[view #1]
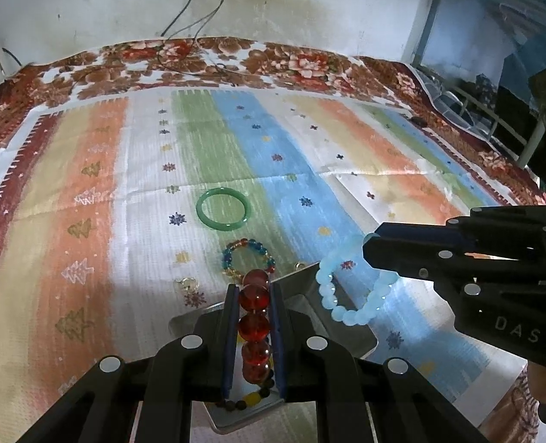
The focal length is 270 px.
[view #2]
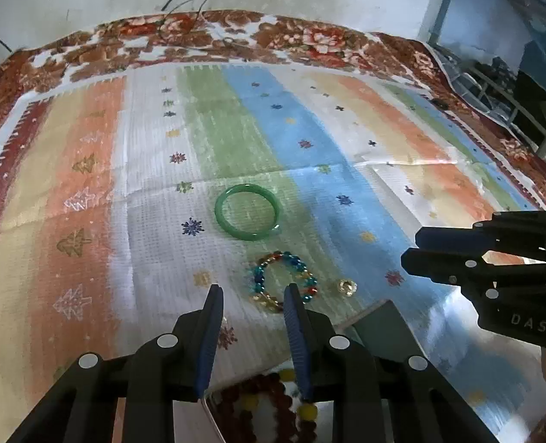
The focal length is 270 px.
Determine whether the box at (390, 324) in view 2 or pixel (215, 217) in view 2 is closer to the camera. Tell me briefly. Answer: The box at (390, 324) in view 2.
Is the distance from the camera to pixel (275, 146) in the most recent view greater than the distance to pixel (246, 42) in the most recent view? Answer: Nope.
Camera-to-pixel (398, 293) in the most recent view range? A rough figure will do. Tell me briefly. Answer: 10 in, roughly.
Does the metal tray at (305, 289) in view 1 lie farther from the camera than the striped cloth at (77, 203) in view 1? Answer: Nope.
